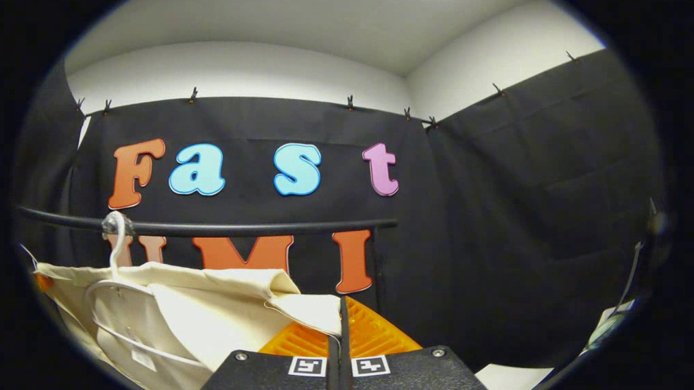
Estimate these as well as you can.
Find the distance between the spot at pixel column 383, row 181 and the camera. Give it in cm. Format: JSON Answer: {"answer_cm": 97.9}
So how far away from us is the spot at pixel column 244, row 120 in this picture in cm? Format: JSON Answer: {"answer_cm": 82.5}
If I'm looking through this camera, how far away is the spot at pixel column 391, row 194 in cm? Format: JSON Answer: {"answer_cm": 98.2}
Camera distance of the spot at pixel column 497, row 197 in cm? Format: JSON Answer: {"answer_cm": 94.5}
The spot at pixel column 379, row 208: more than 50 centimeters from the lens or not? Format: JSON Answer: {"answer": true}
